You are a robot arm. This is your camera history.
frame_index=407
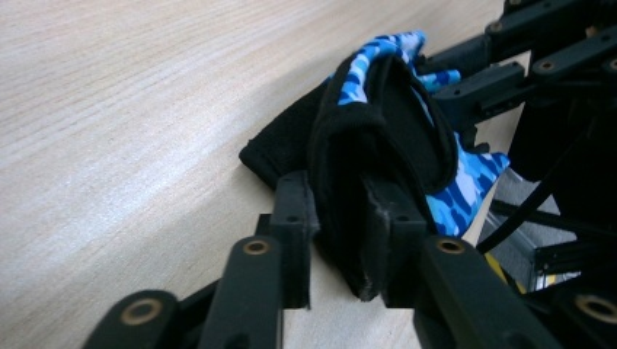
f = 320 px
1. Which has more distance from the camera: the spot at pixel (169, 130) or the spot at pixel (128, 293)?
The spot at pixel (169, 130).
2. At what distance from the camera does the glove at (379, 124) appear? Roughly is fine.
Approximately 0.08 meters.
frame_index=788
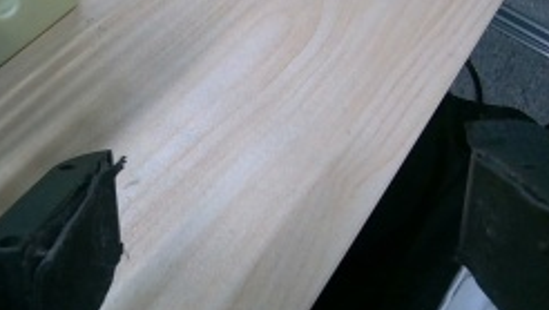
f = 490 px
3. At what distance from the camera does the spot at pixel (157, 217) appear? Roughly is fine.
Approximately 0.13 meters.
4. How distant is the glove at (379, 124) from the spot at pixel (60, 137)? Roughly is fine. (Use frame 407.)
Approximately 0.09 meters.
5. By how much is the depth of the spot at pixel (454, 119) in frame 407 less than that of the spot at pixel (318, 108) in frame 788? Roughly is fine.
0.02 meters.
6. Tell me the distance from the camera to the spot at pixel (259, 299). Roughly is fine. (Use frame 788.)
Approximately 0.13 meters.
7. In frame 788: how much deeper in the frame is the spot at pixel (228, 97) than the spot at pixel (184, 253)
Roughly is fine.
Approximately 0.03 meters.
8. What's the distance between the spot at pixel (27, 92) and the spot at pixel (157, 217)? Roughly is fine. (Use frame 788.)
Approximately 0.06 meters.
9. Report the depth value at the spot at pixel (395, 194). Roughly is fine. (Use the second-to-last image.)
Approximately 0.08 meters.
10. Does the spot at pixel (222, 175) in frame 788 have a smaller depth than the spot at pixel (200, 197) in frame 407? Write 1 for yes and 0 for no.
0
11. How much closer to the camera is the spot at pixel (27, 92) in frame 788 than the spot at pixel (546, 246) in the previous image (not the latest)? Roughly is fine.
1.06 meters.
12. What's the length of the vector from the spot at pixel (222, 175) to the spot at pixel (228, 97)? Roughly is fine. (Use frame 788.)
Approximately 0.03 meters.
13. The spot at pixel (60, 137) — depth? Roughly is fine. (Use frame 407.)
Approximately 0.09 meters.
